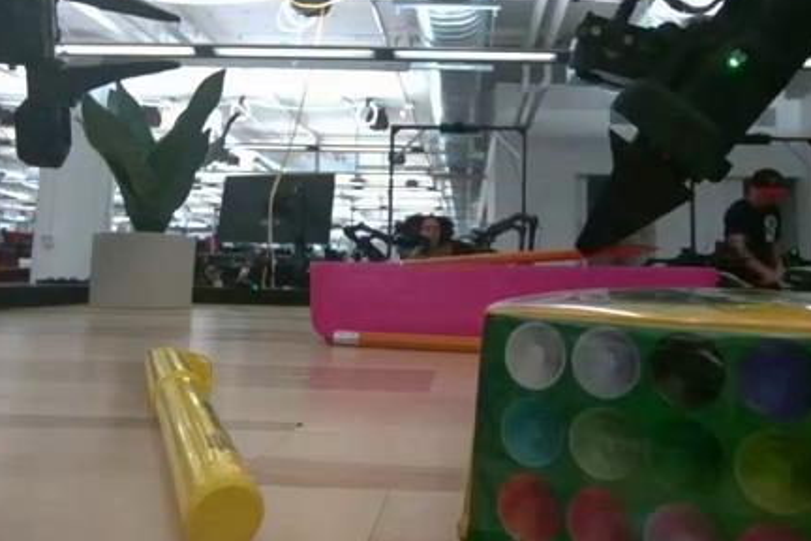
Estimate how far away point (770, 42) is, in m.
0.32
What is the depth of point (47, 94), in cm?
41.8
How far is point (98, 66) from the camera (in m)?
0.42
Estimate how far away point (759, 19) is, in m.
0.32
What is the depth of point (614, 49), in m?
0.34
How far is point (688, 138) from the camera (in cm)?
27.6
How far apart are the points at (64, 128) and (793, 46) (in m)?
0.50
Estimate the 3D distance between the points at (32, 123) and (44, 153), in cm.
2.1
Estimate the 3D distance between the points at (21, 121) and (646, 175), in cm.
40.9
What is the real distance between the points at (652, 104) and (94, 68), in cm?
37.0
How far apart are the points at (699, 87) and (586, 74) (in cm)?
8.0
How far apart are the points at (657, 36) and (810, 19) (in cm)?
7.5
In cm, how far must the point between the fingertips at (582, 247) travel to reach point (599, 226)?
2.3
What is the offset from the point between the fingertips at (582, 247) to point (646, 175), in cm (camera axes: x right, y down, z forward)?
3.1, -4.3, -3.2
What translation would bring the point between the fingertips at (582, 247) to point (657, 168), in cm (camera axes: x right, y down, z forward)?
2.9, -4.5, -5.5
